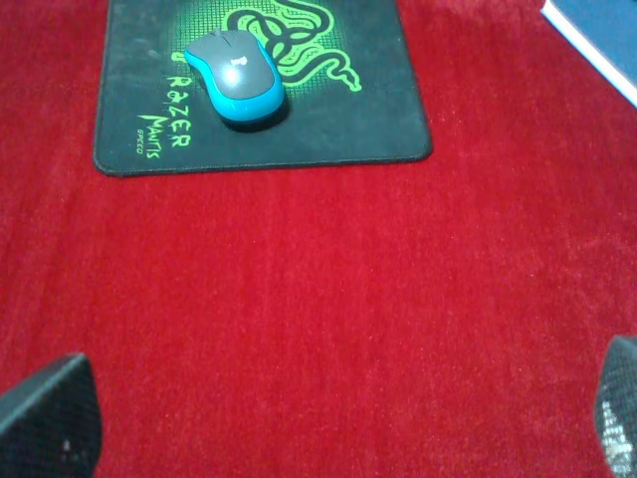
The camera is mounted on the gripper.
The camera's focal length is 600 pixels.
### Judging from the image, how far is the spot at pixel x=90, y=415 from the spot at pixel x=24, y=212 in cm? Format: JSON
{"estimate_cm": 35.3}

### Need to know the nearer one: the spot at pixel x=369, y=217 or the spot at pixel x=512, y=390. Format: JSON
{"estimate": "spot at pixel x=512, y=390"}

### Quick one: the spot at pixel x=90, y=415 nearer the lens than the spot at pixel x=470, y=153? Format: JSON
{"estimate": true}

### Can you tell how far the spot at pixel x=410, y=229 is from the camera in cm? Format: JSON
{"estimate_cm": 41.2}

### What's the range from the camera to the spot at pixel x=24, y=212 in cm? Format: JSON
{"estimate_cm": 40.4}

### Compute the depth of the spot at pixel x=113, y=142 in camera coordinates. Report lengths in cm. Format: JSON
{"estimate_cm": 43.7}

